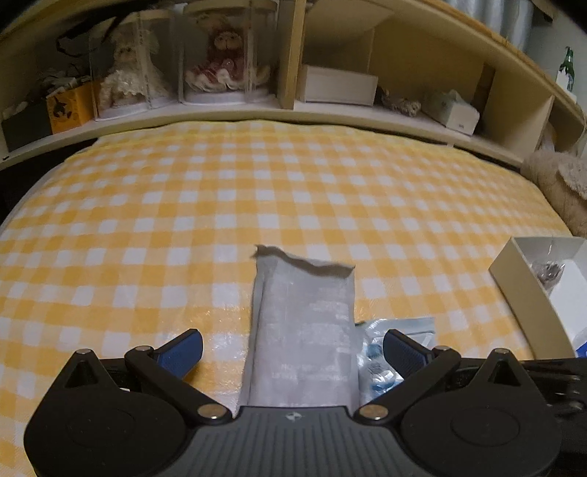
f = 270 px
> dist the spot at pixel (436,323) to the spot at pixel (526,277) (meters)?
0.121 meters.
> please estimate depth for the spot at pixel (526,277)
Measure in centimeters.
20.3 centimeters.
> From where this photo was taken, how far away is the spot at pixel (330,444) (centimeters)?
4.9 centimeters.
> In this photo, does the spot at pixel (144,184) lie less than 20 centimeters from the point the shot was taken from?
No.
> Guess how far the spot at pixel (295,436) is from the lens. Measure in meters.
0.052 meters.
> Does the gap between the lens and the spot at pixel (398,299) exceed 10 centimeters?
Yes.
